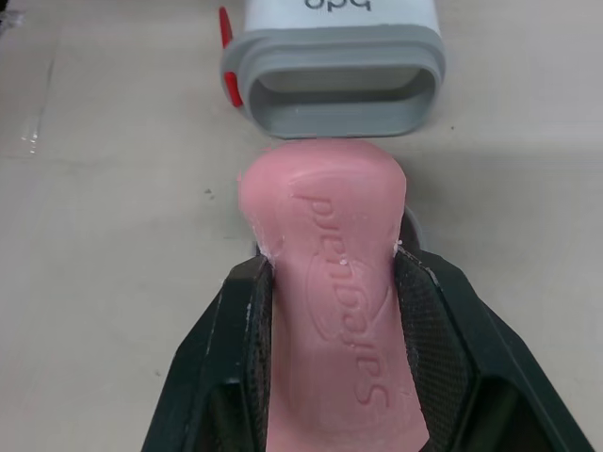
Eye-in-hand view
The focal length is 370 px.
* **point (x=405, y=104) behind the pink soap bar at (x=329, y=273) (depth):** 4.6 centimeters
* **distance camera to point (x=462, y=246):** 12.5 centimeters
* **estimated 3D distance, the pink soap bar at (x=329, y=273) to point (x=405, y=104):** 7.9 centimeters
